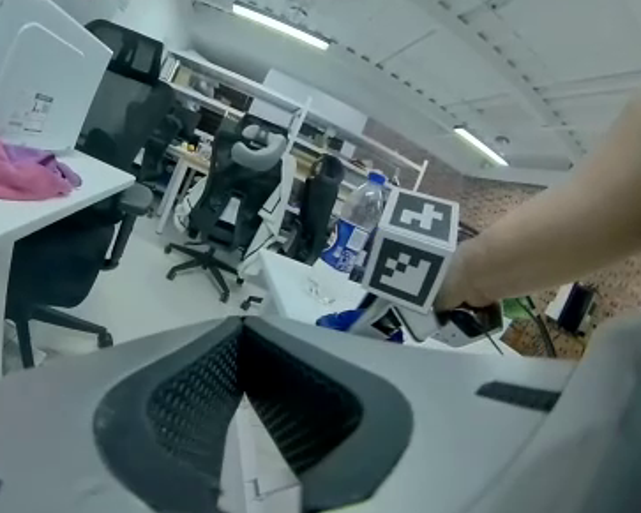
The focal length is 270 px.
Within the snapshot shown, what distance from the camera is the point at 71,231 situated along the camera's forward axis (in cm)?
52.7

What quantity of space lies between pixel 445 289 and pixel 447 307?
0.02 metres

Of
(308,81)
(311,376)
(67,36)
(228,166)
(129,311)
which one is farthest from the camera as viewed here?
(308,81)

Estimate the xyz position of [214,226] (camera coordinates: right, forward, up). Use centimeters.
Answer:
(-65.3, 157.0, 16.9)

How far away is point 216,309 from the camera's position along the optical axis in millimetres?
1667

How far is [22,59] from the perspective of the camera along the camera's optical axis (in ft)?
0.45

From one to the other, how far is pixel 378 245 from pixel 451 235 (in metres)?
0.06

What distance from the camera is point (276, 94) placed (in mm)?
3049

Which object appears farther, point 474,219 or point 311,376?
point 474,219

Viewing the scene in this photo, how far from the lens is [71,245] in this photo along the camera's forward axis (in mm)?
487

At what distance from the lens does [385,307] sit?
0.926 feet

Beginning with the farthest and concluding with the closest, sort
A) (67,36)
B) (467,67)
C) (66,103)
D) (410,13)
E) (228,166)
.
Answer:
(467,67) → (410,13) → (228,166) → (66,103) → (67,36)

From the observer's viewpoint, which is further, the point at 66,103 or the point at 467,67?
the point at 467,67

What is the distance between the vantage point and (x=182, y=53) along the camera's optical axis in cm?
243.5

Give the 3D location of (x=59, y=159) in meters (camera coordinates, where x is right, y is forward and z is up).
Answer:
(-0.502, 0.328, 0.161)

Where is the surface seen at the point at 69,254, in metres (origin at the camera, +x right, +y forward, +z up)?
(-0.585, 0.465, -0.037)

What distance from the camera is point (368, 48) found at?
298.7 cm

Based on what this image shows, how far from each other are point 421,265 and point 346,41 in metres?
3.99

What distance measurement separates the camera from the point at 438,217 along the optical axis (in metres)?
0.24

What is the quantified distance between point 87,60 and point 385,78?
4.25 metres

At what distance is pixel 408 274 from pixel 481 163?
18.988 ft

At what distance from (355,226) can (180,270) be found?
5.672ft
